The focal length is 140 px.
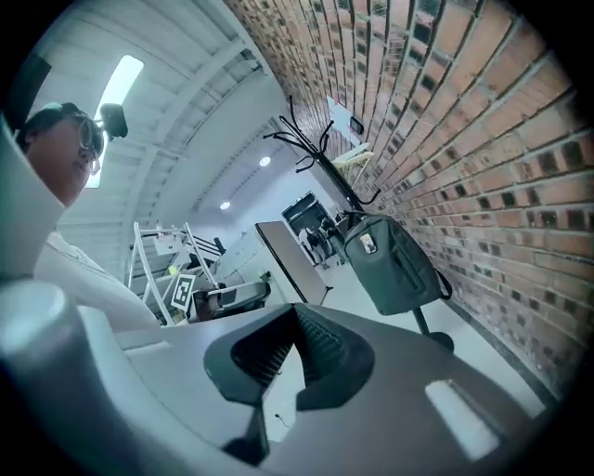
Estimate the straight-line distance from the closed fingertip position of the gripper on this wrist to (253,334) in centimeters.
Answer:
4.4

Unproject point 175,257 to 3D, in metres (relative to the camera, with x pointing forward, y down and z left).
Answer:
(1.505, 0.283, 1.609)

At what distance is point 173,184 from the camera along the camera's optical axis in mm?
1547

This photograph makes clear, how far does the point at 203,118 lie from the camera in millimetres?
1169

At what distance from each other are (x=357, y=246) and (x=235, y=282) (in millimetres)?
2579

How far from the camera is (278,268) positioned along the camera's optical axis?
6.964 feet

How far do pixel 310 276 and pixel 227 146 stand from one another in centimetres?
248.2

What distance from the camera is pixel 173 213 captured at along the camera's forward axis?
6.051ft

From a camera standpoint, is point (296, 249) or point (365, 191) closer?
point (365, 191)

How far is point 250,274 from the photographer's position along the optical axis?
7.690 ft

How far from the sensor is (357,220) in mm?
584

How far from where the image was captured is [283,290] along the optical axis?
2.124 metres

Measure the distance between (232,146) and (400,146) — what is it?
70.69 inches

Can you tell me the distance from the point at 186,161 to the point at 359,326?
2256 mm

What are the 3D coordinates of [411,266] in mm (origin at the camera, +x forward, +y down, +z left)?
(407, 104, -399)

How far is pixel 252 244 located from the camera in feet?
7.423

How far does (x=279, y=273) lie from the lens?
6.973 ft

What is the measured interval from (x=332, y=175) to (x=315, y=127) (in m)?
1.039

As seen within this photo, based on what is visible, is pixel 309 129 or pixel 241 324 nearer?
pixel 241 324

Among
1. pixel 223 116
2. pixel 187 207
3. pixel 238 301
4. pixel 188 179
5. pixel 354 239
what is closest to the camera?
pixel 238 301

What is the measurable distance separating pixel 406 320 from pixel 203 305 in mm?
1452

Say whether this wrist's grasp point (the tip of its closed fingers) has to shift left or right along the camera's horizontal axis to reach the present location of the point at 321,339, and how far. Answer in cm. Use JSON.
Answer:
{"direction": "right", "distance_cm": 2.1}

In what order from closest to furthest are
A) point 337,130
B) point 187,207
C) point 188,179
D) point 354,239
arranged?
point 354,239 → point 337,130 → point 188,179 → point 187,207

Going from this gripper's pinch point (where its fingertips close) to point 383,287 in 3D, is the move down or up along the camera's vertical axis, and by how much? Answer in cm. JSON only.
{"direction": "down", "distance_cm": 14.6}

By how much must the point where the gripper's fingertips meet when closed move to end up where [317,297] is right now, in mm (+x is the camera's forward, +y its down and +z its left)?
(2253, 1035, -366)

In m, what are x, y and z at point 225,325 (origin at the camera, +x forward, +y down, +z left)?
(0.069, 0.053, 0.043)

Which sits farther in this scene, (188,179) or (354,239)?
(188,179)
